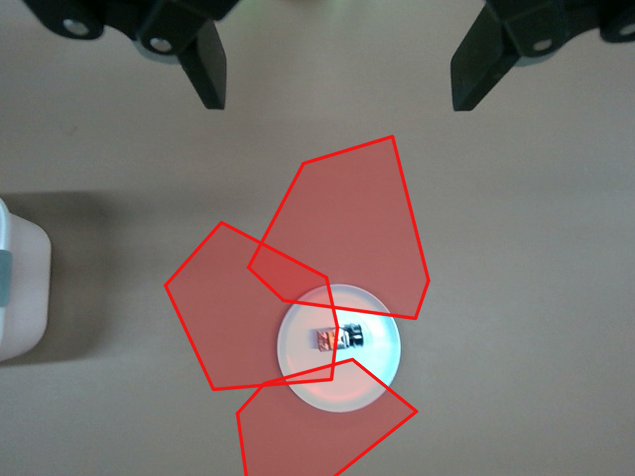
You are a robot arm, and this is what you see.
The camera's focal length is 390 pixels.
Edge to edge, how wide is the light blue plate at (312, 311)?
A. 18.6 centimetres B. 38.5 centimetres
A
